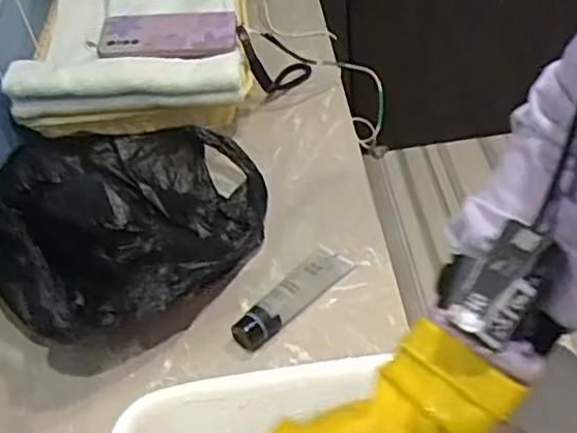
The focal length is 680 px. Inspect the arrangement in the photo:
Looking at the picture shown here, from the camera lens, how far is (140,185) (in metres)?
0.746

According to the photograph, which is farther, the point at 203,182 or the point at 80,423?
the point at 203,182

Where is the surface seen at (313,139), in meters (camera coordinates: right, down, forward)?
(0.030, -0.094, 0.831)

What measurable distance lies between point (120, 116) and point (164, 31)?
0.111 m

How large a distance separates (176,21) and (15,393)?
446mm

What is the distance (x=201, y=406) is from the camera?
1.729 feet

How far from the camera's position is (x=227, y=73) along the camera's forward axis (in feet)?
2.596

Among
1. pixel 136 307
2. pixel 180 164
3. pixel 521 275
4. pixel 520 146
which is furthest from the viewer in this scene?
pixel 180 164

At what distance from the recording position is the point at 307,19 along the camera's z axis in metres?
1.198

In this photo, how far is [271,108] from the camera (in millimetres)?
878

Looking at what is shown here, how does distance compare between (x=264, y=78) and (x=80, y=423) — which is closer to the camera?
(x=80, y=423)

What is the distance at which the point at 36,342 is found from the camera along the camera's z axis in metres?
0.639

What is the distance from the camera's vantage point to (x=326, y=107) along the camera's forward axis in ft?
2.887

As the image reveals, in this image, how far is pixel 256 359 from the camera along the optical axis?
0.618 metres

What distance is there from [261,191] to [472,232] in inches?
13.83

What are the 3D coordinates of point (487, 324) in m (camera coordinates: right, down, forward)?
(0.104, 0.057, 0.357)

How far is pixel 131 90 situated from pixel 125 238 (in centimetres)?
22.8

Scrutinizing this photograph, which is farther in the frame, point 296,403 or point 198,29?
point 198,29

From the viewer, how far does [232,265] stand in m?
0.677

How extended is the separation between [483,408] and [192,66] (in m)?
0.522

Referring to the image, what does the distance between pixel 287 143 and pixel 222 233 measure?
6.39 inches

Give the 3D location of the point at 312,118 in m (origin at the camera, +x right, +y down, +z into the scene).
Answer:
(0.030, -0.124, 0.865)

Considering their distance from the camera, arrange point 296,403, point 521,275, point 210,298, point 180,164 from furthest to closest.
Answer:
point 180,164 → point 210,298 → point 296,403 → point 521,275
